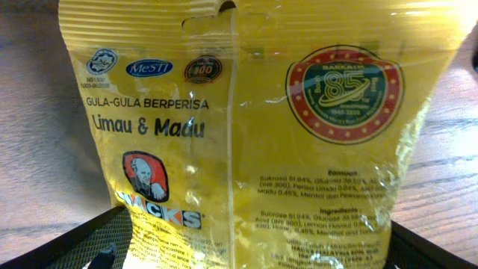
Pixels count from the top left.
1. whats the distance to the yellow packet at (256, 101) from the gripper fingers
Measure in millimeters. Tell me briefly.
Measured from the fingertips, the yellow packet at (256, 101) is 52 millimeters away.
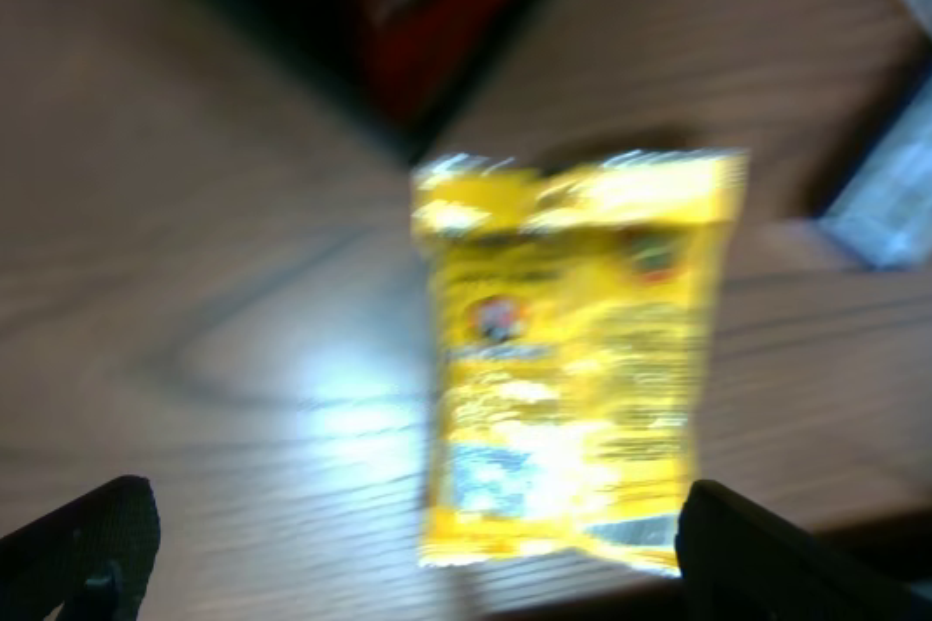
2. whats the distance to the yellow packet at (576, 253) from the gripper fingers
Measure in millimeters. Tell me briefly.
Measured from the fingertips, the yellow packet at (576, 253) is 141 millimeters away.
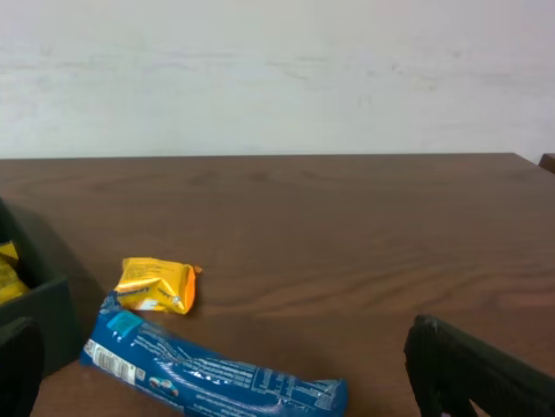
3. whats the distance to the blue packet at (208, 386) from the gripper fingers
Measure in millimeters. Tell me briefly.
Measured from the fingertips, the blue packet at (208, 386) is 146 millimeters away.
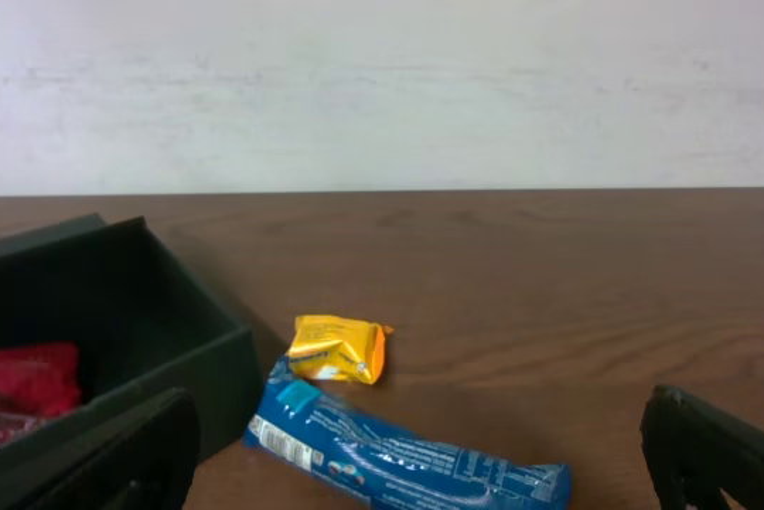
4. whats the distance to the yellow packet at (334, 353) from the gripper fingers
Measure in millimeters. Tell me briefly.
Measured from the fingertips, the yellow packet at (334, 353) is 223 millimeters away.
